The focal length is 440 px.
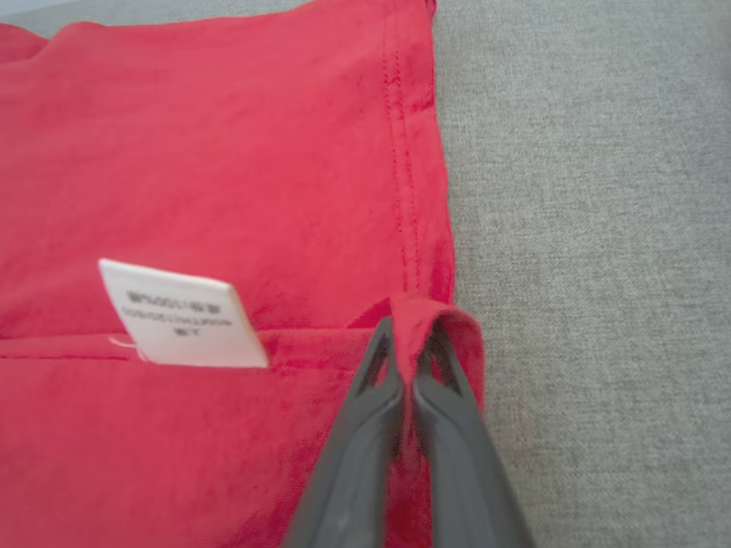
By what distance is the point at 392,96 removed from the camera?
0.546 feet

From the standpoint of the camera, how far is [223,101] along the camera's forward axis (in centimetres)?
18.4

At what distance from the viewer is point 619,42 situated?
0.560 feet

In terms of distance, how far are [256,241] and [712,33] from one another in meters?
0.20

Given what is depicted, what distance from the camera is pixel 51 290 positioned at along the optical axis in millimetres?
140

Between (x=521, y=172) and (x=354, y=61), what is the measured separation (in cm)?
7.9

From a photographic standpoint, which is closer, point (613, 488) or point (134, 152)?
point (613, 488)

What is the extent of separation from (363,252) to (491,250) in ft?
0.13

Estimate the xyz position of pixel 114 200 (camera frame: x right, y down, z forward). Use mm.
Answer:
(-85, -25, 164)

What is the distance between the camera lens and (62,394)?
122 mm

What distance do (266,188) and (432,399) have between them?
0.11 metres

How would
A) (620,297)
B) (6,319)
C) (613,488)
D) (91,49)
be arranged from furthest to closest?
(91,49)
(6,319)
(620,297)
(613,488)

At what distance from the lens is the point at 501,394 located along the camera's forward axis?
107mm

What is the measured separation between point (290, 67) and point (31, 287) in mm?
119

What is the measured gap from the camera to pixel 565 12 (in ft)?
0.62

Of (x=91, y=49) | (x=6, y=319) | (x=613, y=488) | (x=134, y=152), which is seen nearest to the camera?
(x=613, y=488)

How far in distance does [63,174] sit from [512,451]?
0.18 m

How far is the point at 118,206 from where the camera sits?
16.2 centimetres

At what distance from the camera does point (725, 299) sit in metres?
0.11

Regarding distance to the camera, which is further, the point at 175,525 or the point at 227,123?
the point at 227,123

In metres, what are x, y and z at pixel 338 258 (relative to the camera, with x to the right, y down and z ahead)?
(-0.008, -0.005, 0.136)

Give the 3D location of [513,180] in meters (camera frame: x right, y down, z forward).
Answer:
(0.048, -0.031, 0.141)
